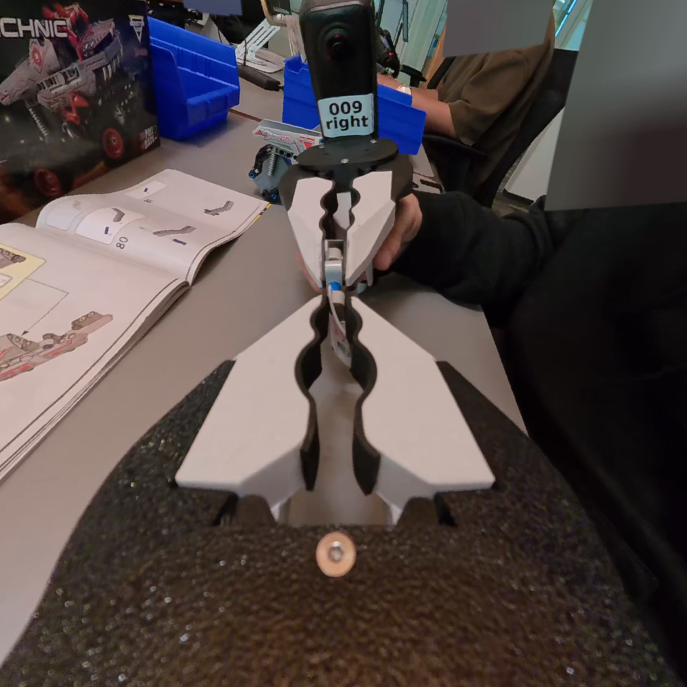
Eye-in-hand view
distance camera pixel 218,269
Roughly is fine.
roughly 28 centimetres
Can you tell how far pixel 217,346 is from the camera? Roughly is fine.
roughly 22 centimetres
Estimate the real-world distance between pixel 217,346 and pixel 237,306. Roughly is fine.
roughly 4 centimetres
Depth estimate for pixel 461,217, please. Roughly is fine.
roughly 32 centimetres
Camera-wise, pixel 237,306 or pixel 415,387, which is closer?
pixel 415,387
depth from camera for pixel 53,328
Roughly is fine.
roughly 19 centimetres
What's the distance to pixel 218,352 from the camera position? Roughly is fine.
roughly 22 centimetres
